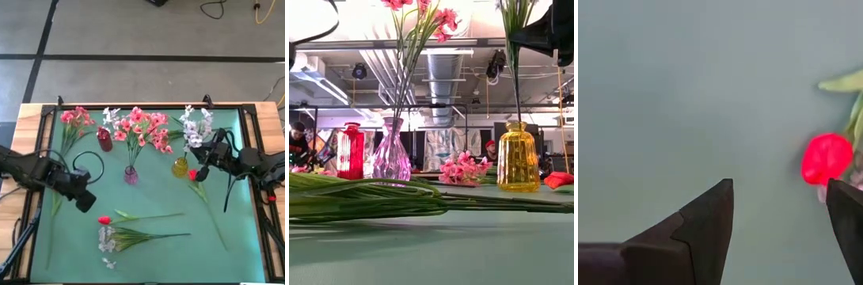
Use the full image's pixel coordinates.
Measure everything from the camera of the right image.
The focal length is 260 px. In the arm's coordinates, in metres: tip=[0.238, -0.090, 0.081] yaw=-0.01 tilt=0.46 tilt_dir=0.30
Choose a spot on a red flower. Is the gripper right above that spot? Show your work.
Red flower: at (827, 158)
Where the gripper would land: (723, 149)
Offset right in the image ≈ 0.069 m
Offset up in the image ≈ -0.008 m
Image right, in the arm's axes = (cos(yaw), sin(yaw)) = (cos(-0.01), sin(-0.01)) = (1.000, -0.010)
Image up, in the arm's axes = (-sin(yaw), cos(yaw)) = (0.010, 1.000)
Move = offset right × image right + offset up × image up = 0.069 × (1.000, -0.010) + (-0.008) × (0.010, 1.000) = (0.069, -0.009) m
New position = tip + move = (0.238, -0.090) + (0.069, -0.009) = (0.307, -0.099) m
Length of the move = √(0.069² + (-0.009)²) = 0.070 m
Lined up (within 0.02 m)? 0.070 ≥ 0.02, so no
